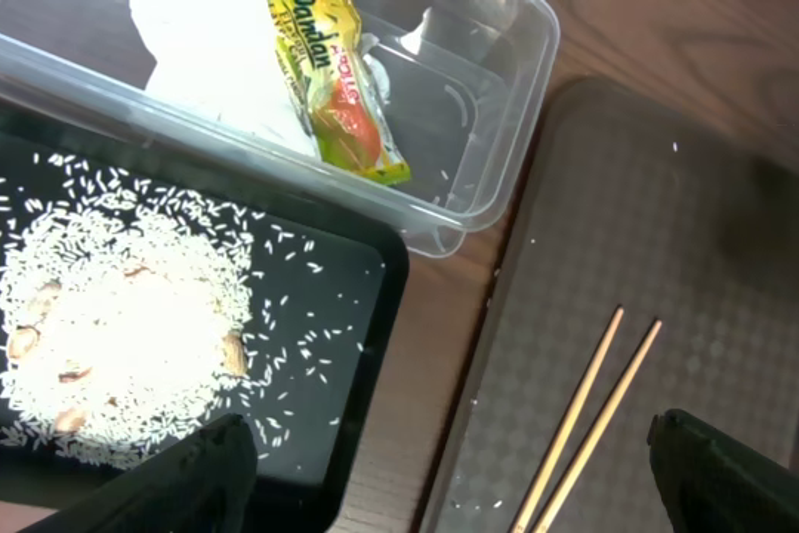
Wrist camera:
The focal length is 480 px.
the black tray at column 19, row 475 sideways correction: left 23.4 centimeters
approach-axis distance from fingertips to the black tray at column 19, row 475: 11.3 centimeters
